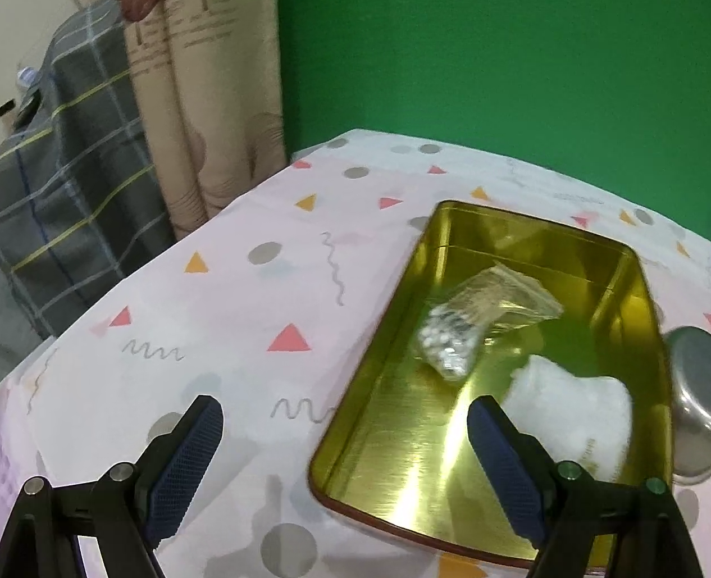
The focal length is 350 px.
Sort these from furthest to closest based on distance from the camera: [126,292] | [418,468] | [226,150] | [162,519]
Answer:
1. [226,150]
2. [126,292]
3. [418,468]
4. [162,519]

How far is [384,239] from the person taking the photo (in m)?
0.309

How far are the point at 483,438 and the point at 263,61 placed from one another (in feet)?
1.860

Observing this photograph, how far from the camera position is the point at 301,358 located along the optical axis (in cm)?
22.5

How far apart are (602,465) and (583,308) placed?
140mm

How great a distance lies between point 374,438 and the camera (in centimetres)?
18.1

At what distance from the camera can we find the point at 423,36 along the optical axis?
391mm

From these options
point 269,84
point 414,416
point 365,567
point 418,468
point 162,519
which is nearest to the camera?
point 162,519

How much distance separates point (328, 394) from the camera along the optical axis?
8.02 inches

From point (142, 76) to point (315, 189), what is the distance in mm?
288

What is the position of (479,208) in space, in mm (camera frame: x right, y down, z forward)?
(100, -65, 261)

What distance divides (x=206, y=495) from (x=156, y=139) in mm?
437

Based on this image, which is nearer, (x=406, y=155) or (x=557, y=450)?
(x=557, y=450)

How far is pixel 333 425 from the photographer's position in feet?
0.476

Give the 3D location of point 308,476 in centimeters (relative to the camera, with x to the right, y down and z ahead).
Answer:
(-1.9, 7.7, 12.7)

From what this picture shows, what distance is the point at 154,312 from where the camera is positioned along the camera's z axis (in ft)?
0.877

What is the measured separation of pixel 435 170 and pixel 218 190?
297 millimetres

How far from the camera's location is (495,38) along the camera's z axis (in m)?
0.341

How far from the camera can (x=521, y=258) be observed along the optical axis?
271mm

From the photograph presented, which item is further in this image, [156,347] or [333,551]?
[156,347]

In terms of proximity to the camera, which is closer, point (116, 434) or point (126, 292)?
point (116, 434)

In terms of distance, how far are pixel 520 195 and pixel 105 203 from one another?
69.0 centimetres

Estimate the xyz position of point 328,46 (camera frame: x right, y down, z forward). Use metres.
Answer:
(-0.041, -0.407, 0.477)
